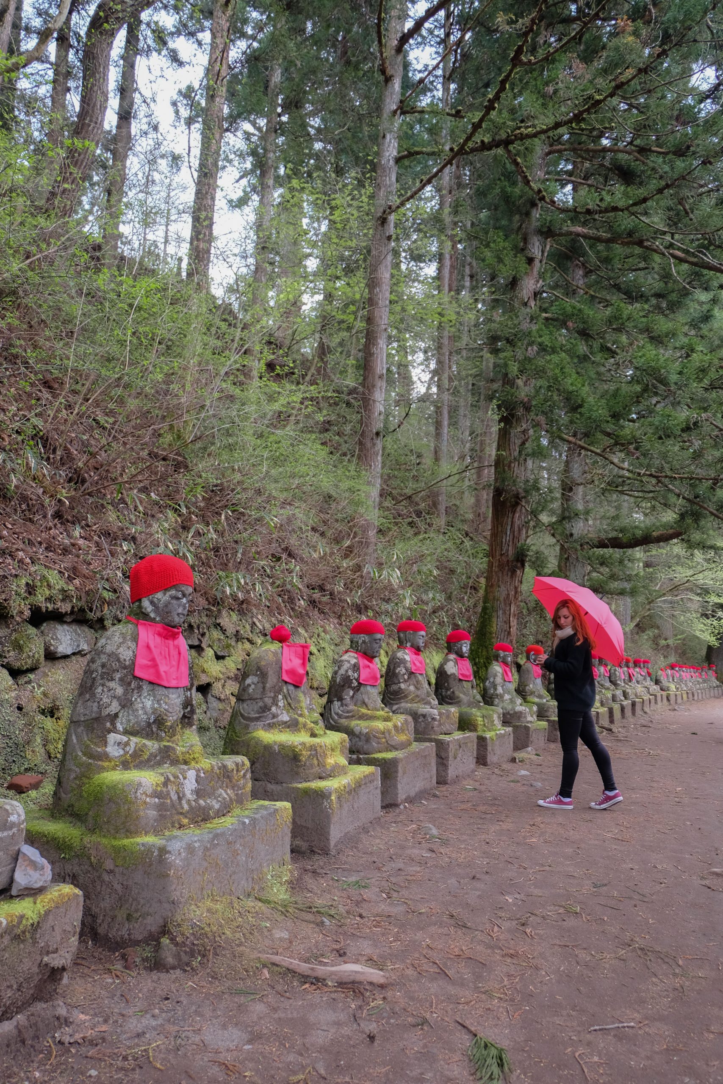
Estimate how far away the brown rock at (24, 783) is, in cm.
328.1
